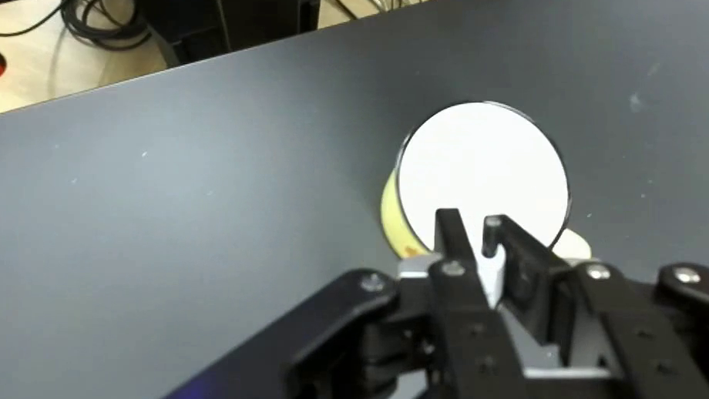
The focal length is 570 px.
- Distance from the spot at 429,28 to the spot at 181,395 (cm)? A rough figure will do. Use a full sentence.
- The actual distance between the spot at 181,395 and the spot at 429,28 is close to 36cm.
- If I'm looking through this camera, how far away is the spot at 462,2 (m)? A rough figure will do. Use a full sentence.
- The camera is separated from the spot at 462,2 by 0.41m.
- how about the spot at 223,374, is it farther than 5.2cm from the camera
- Yes.
